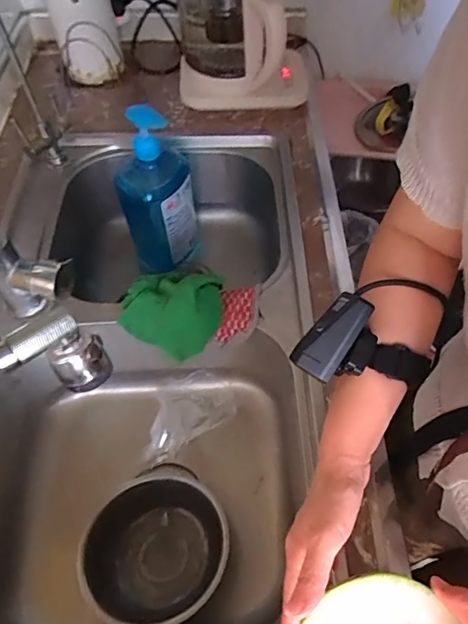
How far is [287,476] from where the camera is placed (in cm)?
65.1

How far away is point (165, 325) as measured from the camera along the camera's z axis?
1.859 ft

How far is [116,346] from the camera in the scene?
2.268 feet

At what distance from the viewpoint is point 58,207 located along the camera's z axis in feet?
2.547

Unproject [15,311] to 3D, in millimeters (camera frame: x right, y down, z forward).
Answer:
(-274, 3, 600)

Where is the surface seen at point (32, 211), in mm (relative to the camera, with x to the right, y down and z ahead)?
(-308, -151, 746)

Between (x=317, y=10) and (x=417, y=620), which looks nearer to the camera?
(x=417, y=620)

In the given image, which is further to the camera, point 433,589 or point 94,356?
point 94,356

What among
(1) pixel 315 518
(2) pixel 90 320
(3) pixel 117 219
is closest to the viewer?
(1) pixel 315 518

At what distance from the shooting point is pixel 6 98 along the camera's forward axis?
2.798 feet

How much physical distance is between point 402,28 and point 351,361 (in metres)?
0.934

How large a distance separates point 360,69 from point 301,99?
28.4 cm

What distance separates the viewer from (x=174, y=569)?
57.9 cm

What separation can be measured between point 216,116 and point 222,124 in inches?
0.71

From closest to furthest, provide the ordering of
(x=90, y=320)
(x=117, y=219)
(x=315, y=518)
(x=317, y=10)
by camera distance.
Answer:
(x=315, y=518) < (x=90, y=320) < (x=117, y=219) < (x=317, y=10)

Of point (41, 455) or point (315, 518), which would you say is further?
point (41, 455)

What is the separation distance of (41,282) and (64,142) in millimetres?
351

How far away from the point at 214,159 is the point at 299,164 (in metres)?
0.151

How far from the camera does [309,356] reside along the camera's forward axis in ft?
1.088

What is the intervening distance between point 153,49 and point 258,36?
0.325m

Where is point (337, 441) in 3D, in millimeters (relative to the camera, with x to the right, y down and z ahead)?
(79, 98, 329)

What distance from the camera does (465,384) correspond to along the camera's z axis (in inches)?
14.34

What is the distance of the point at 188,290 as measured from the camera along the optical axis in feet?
1.853
